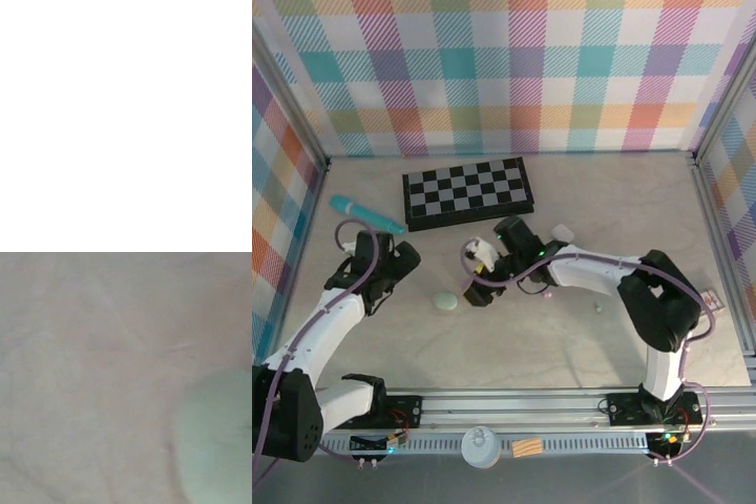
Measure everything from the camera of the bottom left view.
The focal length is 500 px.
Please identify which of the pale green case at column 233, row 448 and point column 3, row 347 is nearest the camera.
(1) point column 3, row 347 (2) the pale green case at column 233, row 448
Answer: (2) the pale green case at column 233, row 448
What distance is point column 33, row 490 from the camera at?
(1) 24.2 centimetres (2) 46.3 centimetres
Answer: (1) 24.2 centimetres
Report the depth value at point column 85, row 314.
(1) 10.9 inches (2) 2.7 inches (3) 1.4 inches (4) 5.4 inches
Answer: (1) 10.9 inches
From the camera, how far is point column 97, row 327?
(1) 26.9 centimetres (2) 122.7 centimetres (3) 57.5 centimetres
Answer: (1) 26.9 centimetres
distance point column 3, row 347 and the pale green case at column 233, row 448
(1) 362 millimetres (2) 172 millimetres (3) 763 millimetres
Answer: (2) 172 millimetres
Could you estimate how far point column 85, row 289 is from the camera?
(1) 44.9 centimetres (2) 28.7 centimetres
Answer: (2) 28.7 centimetres
